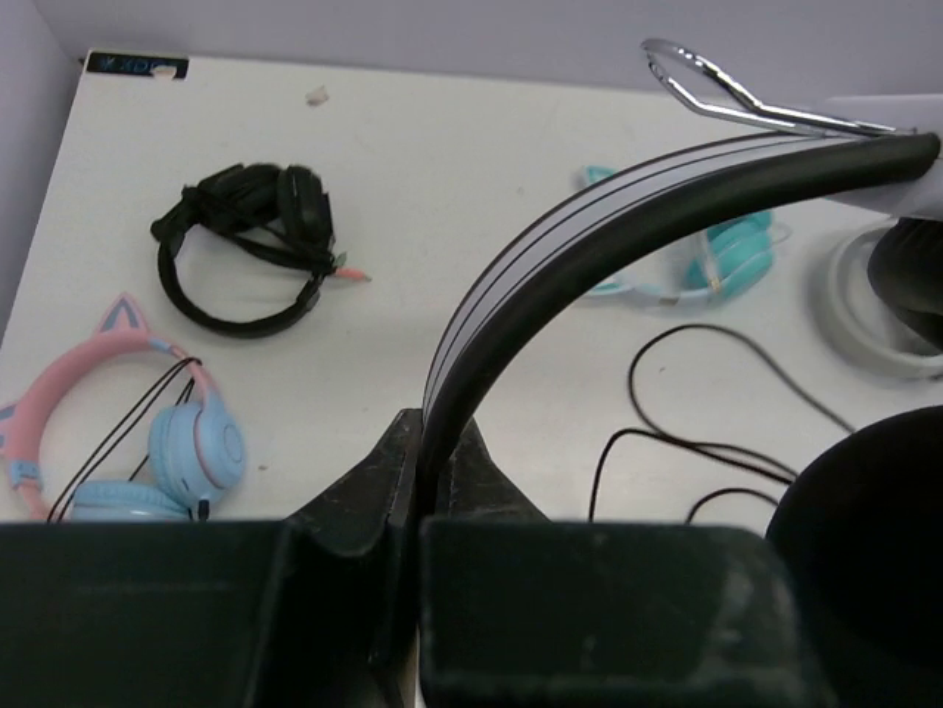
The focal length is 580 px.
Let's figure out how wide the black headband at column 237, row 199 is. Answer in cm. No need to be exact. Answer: 16 centimetres
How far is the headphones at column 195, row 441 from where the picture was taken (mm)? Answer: 448 millimetres
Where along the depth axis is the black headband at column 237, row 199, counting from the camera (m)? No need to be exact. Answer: 0.55 metres
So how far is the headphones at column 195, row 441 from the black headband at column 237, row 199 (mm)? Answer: 237 millimetres
